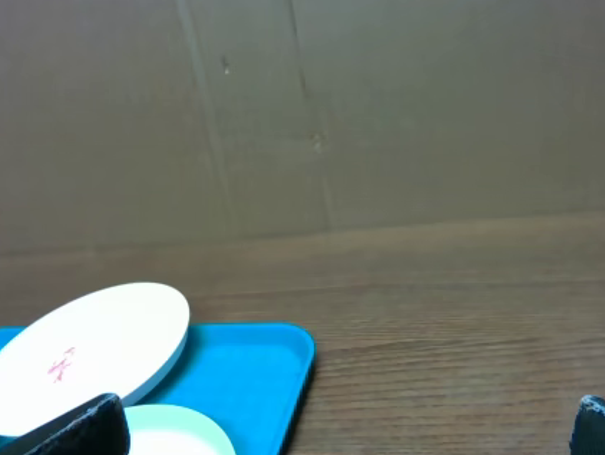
- If the image were mistakenly rotated a full 360 degrees, which side of centre would the white plate located at x=103, y=345 land on, left or right? Return JSON.
- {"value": "left"}
- For someone behind the camera facing the same way, is the white plate located at x=103, y=345 on their left-hand side? Return JSON.
- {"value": "yes"}
